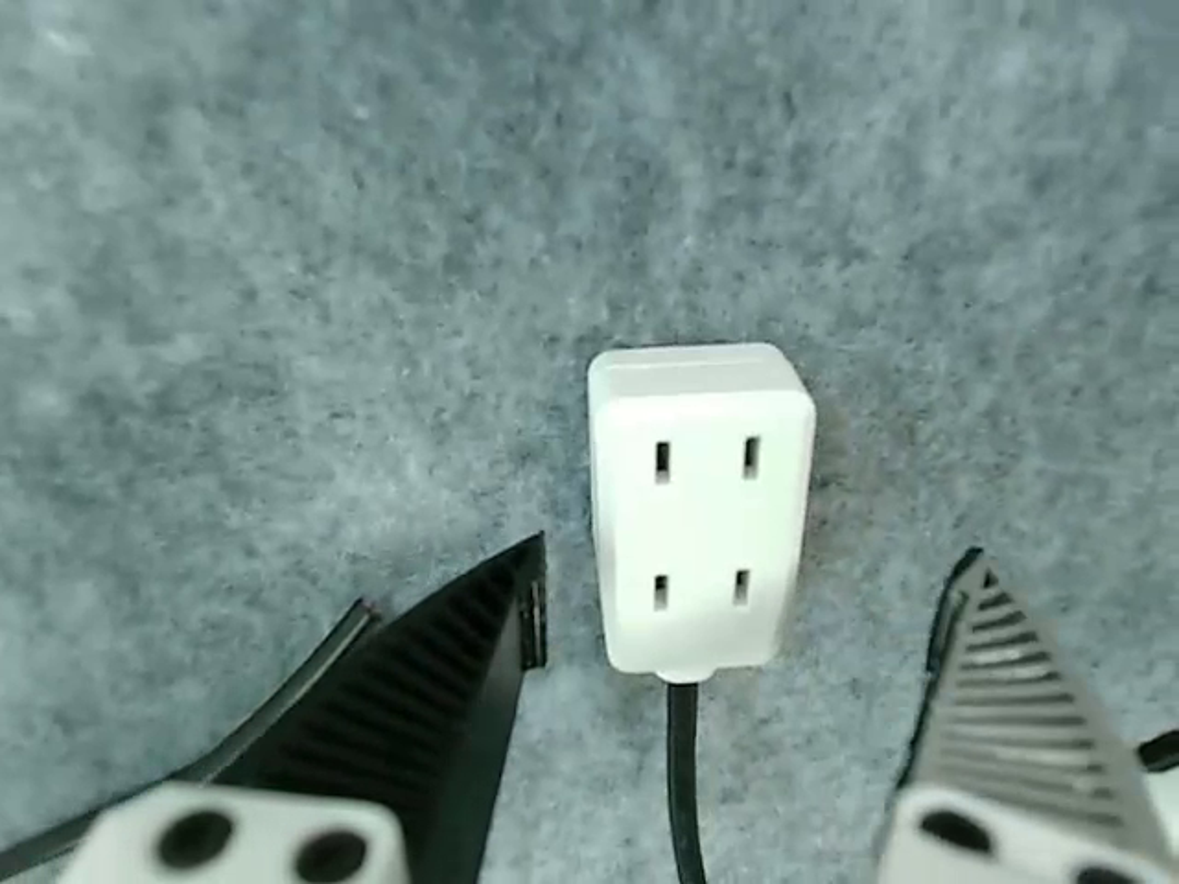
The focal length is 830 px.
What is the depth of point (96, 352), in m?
0.114
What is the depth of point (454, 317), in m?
0.117
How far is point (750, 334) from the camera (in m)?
0.123
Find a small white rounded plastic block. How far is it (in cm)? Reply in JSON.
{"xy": [702, 431], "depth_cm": 10.8}
